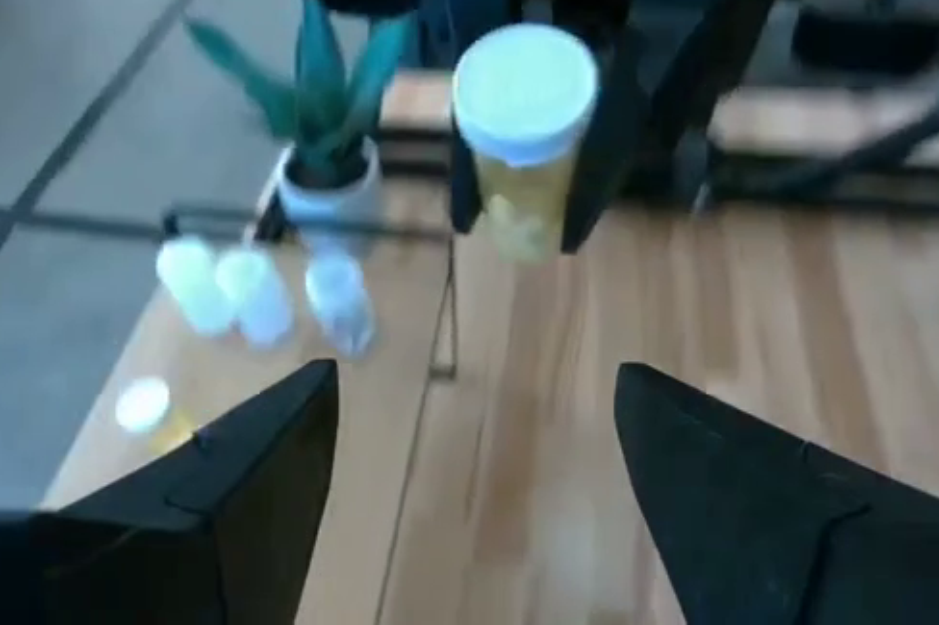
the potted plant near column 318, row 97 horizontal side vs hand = Left
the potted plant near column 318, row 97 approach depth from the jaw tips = 421 mm
